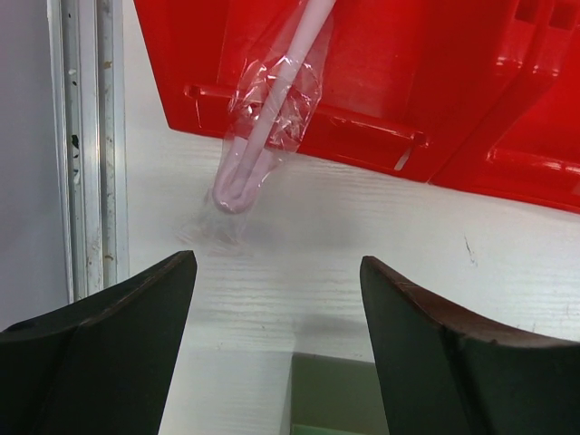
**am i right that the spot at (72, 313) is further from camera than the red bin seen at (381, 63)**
No.

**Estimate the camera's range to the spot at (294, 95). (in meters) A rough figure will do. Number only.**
0.14

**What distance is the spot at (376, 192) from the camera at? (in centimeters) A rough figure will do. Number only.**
19

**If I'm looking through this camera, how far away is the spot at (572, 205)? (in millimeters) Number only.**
162

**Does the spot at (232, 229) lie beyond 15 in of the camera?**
No.

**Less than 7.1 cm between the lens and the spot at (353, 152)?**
No.

